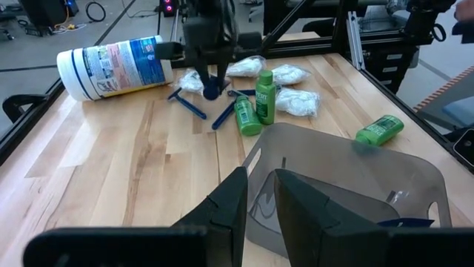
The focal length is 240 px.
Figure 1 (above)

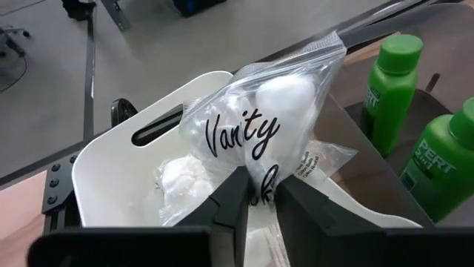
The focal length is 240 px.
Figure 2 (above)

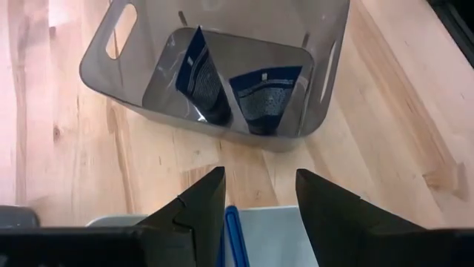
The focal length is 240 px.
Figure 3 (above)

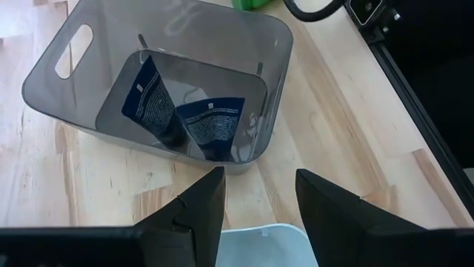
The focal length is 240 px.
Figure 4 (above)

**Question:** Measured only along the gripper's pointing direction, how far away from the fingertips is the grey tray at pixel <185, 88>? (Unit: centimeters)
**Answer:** Around 18 cm to go.

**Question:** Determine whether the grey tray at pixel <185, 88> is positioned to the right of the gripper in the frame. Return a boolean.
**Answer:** False

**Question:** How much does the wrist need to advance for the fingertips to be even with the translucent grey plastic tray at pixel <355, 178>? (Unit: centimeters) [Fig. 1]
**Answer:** 18 cm forward.

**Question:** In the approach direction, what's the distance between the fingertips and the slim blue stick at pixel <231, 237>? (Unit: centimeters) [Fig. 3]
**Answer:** Roughly 4 cm.

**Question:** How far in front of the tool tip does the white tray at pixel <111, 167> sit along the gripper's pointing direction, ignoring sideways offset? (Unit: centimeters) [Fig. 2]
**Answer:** Approx. 7 cm.

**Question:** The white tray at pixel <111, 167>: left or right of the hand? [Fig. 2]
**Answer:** Left, judging by the image.

